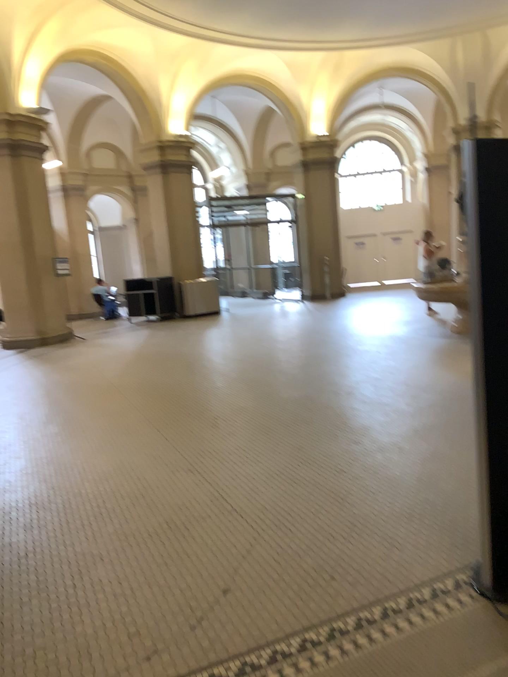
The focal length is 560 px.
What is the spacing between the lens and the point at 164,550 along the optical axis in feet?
9.54

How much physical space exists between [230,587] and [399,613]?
0.74 meters

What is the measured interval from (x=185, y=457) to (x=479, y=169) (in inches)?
118

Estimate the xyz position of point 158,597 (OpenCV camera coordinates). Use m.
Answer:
(-0.43, 1.16, 2.50)

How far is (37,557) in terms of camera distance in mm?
2939

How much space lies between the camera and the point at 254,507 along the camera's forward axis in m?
3.32

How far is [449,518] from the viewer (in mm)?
3004

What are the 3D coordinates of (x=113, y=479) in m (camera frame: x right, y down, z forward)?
(-0.99, 1.00, 3.95)

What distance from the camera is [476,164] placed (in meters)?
2.09

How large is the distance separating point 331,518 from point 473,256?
1.69 meters

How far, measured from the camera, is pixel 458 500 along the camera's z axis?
10.5 ft

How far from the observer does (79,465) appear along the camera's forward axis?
4.27 m

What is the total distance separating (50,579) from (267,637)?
1.17 meters

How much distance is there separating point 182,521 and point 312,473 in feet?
3.22

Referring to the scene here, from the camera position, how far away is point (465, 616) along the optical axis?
2.21 m

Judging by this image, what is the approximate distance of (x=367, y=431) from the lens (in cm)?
452

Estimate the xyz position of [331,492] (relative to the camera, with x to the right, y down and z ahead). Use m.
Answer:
(0.46, 0.95, 3.46)
